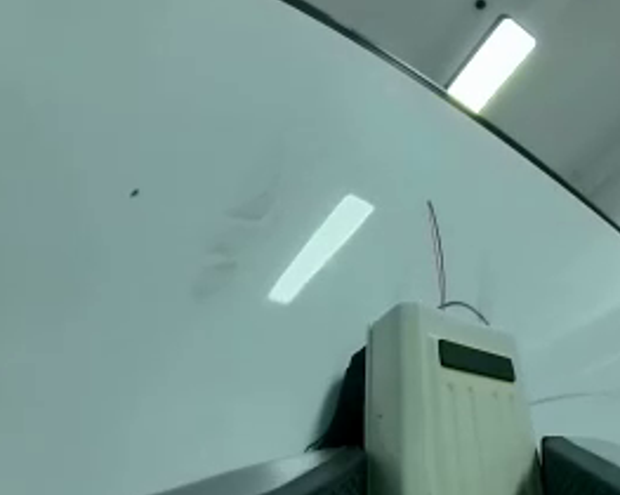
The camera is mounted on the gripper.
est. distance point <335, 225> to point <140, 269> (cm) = 8.5
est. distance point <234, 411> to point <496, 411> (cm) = 7.6
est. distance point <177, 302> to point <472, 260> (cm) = 16.6
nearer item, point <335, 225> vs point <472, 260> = point <335, 225>
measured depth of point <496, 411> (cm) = 8.2
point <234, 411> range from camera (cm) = 10.4
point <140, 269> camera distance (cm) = 11.9
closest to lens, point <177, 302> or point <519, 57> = point <177, 302>
